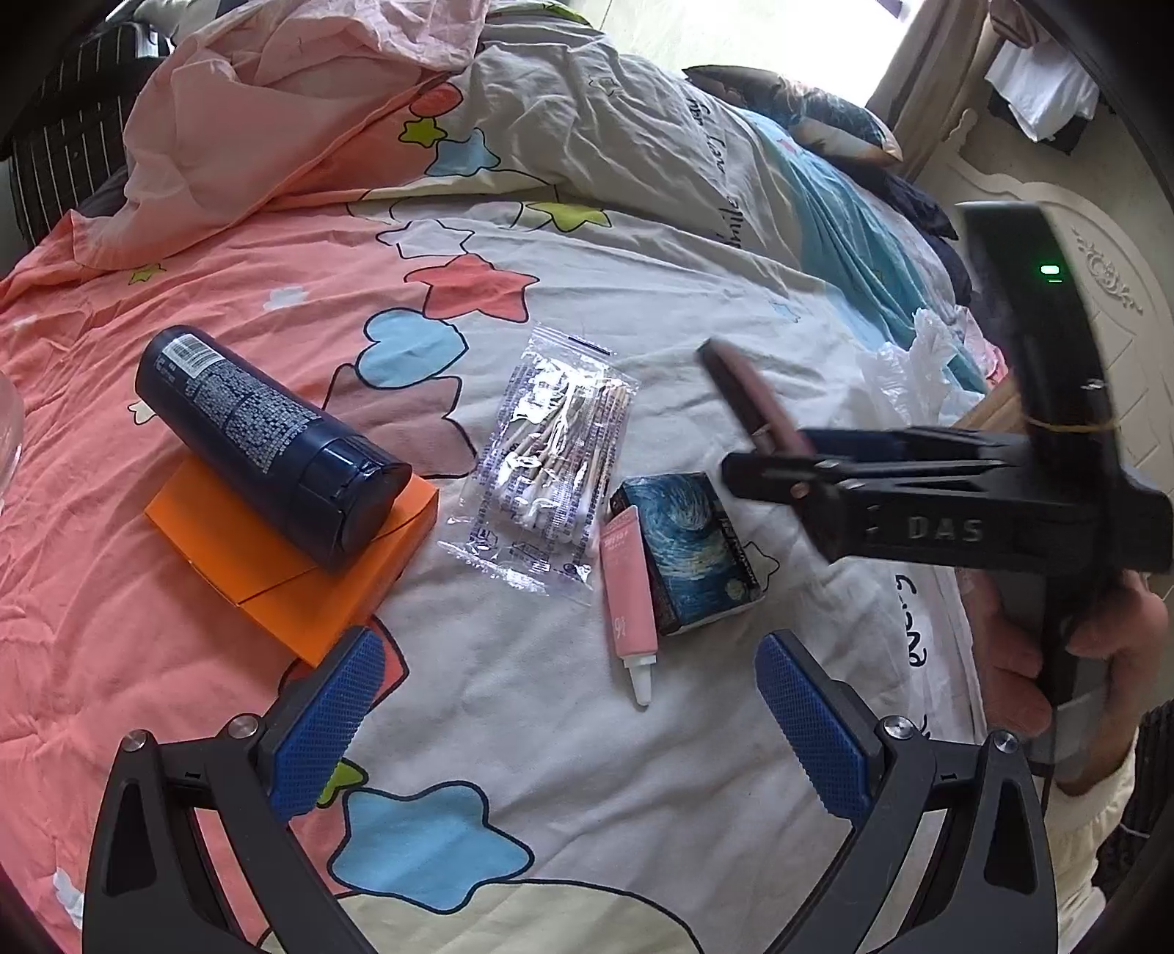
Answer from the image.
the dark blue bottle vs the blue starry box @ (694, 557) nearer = The dark blue bottle
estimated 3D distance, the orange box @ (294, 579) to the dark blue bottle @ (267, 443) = 44 mm
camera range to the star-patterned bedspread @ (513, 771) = 135 mm
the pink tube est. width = 18 mm
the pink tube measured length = 76 mm
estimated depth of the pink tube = 166 mm
